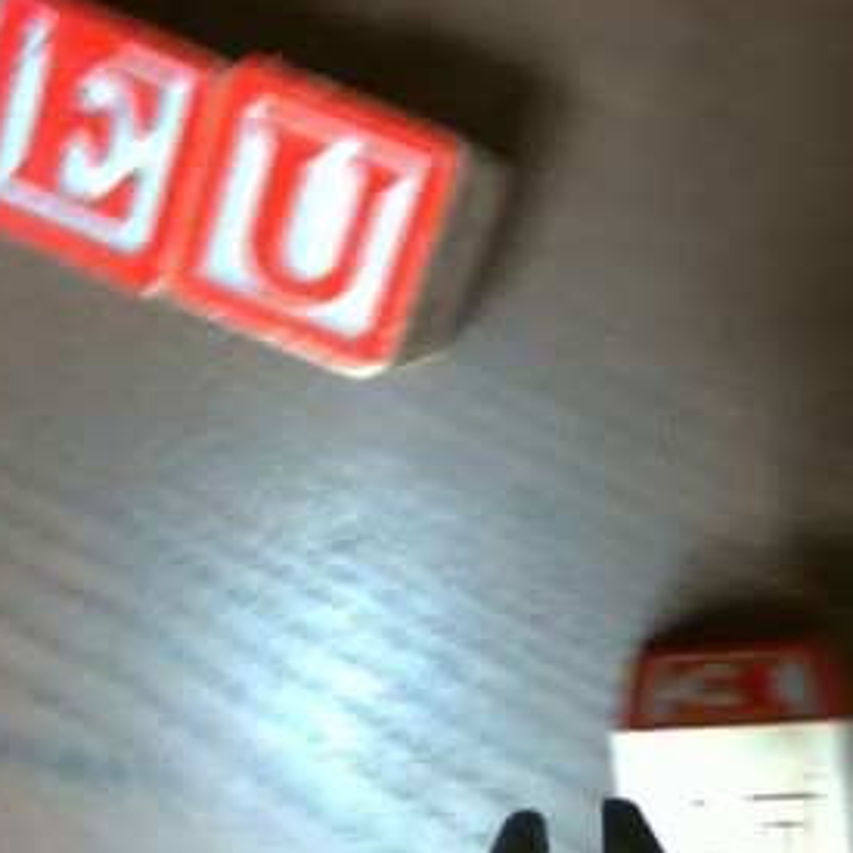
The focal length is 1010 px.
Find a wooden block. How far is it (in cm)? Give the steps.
Location: (324, 265)
Opposite edges: (279, 344), (377, 106)
Apparent size = √((377 − 279)² + (344 − 106)²) = 257 px
True size ≈ 3.1 cm
Depth = focal length × true size / apparent size = 1010 × 3.1 / 257 = 12.2 cm
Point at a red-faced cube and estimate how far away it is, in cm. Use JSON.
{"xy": [91, 138], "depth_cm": 12.3}
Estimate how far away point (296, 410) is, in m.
0.16
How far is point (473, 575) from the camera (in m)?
0.16
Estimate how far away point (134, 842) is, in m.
0.18
